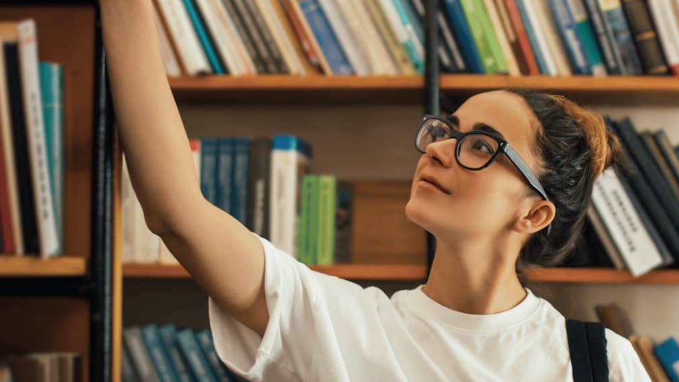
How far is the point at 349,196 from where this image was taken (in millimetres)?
2240

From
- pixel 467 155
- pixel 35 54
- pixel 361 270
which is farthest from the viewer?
pixel 361 270

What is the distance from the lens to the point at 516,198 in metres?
1.52

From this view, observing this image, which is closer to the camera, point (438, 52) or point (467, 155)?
point (467, 155)

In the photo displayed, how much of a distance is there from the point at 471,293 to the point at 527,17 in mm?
969

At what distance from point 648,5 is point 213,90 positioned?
1.02m

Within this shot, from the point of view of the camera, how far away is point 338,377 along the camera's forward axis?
4.20 ft

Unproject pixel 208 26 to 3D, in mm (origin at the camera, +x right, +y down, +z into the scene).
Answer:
(-302, -378, 2178)

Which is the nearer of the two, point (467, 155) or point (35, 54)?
point (35, 54)

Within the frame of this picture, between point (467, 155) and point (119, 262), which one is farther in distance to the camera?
point (467, 155)

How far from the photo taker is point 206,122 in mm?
2497

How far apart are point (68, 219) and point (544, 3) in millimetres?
1431

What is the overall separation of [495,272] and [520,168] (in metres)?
0.17

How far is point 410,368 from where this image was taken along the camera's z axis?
135 cm

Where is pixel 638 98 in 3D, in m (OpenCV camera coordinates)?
(0.72, -0.22, 2.31)

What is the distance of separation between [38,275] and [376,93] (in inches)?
51.7

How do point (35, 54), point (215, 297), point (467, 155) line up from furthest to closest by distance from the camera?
point (467, 155)
point (215, 297)
point (35, 54)

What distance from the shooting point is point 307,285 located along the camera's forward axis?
1.30 m

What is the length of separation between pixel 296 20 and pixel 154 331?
2.59 feet

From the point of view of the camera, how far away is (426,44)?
7.09 ft

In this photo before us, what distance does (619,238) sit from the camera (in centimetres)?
213

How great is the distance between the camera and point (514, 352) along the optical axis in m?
1.39

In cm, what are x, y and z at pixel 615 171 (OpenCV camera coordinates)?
(61, -4, 212)
